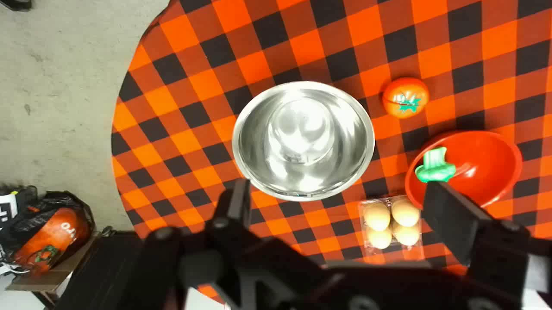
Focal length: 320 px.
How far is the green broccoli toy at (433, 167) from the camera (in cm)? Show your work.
Real size: about 5.3 cm
Opposite edges: (417, 177), (446, 161)
Size in pixels = sqrt((446 - 417)^2 + (177 - 161)^2) = 33 px
Distance = focal length * real size / size in pixels = 320 * 5.3 / 33 = 51.4 cm
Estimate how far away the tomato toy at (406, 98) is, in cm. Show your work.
Real size: about 5.6 cm
Opposite edges: (399, 79), (412, 115)
Size in pixels = sqrt((412 - 399)^2 + (115 - 79)^2) = 38 px
Distance = focal length * real size / size in pixels = 320 * 5.6 / 38 = 47.2 cm
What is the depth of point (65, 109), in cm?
145.7
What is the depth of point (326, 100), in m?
0.46
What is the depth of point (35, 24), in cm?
124.9
